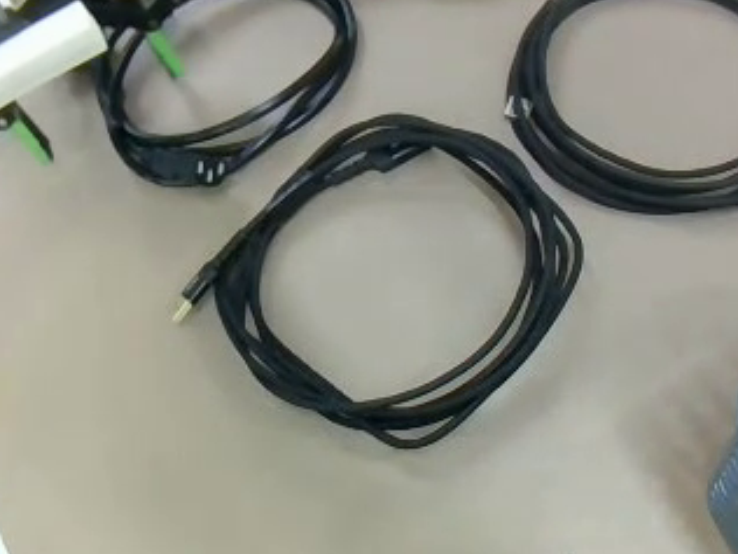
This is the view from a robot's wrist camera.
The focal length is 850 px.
the spot at column 440, row 162 depth (from camera): 442 mm.
estimated depth of the spot at column 715, row 12: 448 mm.
deeper of the spot at column 727, row 527 and the spot at column 657, row 29: The spot at column 657, row 29.
camera depth of the spot at column 260, row 239: 435 mm.
camera-to-spot at column 52, row 204 distance: 489 mm.
Euclidean distance the spot at column 657, row 29 to the spot at column 440, row 162: 151 mm.
